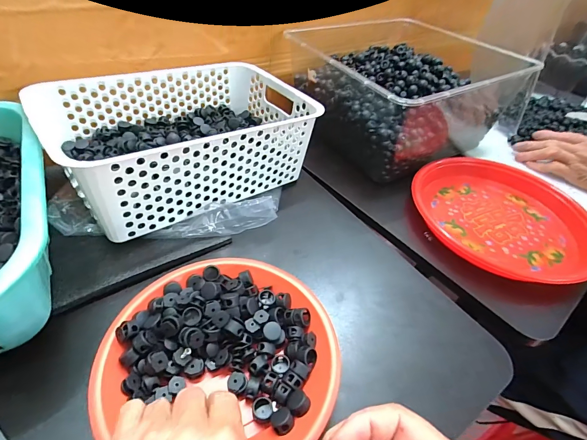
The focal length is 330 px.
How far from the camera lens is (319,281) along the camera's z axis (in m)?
0.375

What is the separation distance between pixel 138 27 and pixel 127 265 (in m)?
0.315

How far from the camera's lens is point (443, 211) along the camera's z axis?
46.6cm

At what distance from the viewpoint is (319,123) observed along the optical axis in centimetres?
55.9

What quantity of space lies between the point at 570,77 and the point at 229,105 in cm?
104.6

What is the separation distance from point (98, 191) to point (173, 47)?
276mm

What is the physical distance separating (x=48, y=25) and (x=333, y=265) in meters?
0.439

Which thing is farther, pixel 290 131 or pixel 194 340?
pixel 290 131

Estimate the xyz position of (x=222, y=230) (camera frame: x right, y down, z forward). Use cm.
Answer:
(-8.6, 1.3, 39.6)

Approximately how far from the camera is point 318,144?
571 mm

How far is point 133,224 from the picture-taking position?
1.160 ft

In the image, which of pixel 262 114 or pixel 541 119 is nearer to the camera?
pixel 262 114

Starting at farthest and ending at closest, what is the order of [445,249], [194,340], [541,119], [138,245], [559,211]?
[541,119]
[559,211]
[445,249]
[138,245]
[194,340]

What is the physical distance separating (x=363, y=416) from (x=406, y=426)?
25 mm

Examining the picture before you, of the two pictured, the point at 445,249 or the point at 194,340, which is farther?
the point at 445,249

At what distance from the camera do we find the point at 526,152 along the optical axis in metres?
0.547

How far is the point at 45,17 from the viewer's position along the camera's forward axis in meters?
0.380

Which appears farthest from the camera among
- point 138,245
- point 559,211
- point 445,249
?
point 559,211

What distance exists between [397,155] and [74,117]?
43.3cm

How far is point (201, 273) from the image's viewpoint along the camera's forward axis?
0.333m

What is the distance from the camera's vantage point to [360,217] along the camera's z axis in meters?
0.457

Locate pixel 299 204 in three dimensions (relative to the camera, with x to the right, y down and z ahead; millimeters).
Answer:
(9, -22, 458)

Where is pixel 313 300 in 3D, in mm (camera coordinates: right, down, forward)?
(20, 79, 324)
